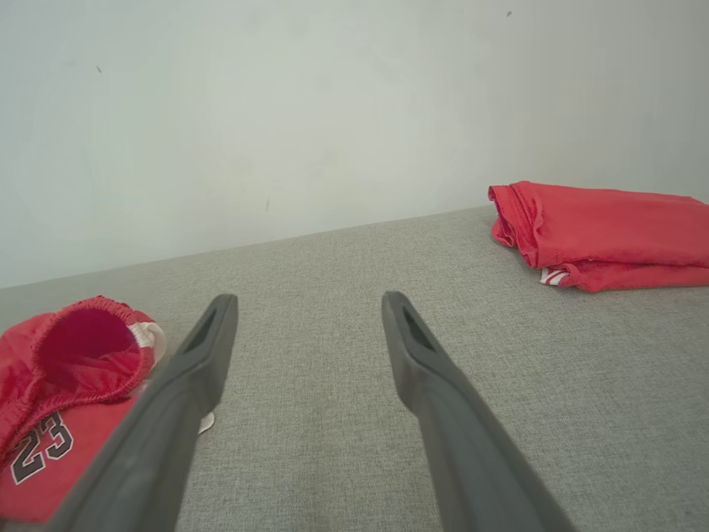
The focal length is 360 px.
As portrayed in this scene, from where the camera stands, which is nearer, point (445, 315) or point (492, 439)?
point (492, 439)

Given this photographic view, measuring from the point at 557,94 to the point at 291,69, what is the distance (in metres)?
0.378

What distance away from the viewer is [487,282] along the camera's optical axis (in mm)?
308

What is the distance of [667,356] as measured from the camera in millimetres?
226

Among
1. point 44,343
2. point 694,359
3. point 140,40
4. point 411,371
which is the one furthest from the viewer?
point 140,40

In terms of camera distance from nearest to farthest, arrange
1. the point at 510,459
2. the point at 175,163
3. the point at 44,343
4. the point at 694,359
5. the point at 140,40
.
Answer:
the point at 510,459, the point at 44,343, the point at 694,359, the point at 140,40, the point at 175,163

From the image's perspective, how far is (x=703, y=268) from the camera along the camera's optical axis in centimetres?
28.0

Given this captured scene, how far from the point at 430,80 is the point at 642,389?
467mm

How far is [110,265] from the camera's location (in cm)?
63.9

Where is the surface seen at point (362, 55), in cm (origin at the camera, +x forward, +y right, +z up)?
(51.7, 1.1, 28.8)

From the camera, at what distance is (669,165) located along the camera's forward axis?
0.595 meters

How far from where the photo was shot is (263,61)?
513 mm

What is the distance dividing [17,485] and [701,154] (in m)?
0.884

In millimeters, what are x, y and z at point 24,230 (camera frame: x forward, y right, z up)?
(601, -599, 68)

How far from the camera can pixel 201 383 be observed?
0.077m

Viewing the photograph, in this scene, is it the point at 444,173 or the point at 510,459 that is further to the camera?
the point at 444,173

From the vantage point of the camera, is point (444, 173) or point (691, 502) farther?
point (444, 173)

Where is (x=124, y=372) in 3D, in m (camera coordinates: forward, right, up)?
(0.224, -0.154, -0.071)

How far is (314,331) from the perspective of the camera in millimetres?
280

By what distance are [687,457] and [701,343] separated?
90 mm

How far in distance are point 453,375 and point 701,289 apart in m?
0.302

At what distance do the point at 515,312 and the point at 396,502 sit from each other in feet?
0.537

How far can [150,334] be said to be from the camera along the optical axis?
224mm
